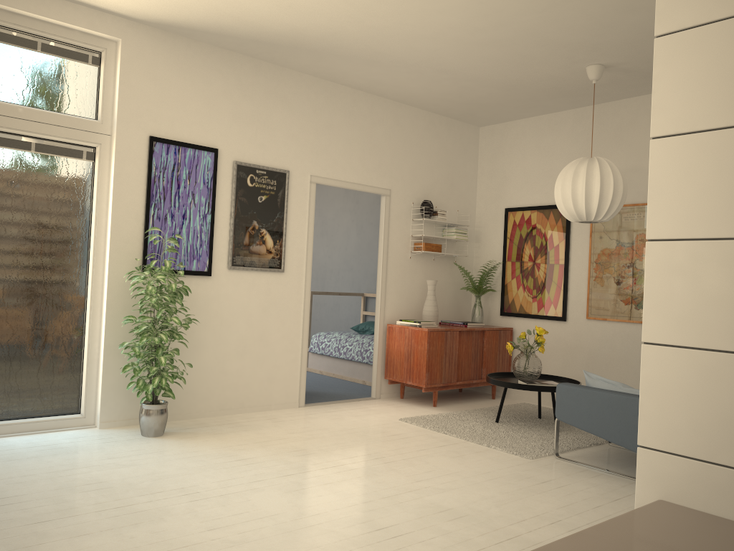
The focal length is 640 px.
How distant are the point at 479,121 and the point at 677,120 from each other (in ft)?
21.2

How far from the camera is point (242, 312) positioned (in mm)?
5164

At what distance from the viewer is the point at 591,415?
399 cm

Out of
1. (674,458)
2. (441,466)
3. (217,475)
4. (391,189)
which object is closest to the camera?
(674,458)

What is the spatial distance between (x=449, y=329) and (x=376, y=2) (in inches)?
119

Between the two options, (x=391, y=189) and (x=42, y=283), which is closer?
(x=42, y=283)

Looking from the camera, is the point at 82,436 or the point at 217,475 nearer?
the point at 217,475

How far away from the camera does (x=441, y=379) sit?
5.86 metres

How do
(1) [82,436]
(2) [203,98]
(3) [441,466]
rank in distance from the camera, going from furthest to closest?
(2) [203,98] → (1) [82,436] → (3) [441,466]

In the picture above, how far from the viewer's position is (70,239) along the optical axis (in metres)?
4.41

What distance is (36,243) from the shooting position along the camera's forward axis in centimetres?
427

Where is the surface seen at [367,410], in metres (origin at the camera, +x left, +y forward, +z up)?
(0.00, 5.55, -1.22)

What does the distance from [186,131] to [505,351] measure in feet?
12.3

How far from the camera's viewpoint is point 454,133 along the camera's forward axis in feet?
22.2

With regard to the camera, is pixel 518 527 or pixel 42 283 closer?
pixel 518 527

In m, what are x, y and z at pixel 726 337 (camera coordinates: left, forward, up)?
(-0.31, 0.54, -0.06)

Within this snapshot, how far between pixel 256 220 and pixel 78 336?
5.26 ft

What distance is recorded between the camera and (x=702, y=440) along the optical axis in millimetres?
551

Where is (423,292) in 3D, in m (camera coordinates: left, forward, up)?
(-0.58, 6.52, -0.22)

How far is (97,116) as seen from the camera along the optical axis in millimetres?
4510

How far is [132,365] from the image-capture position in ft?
14.3

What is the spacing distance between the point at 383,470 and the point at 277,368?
1843 millimetres

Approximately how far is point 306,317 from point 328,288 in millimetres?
3458
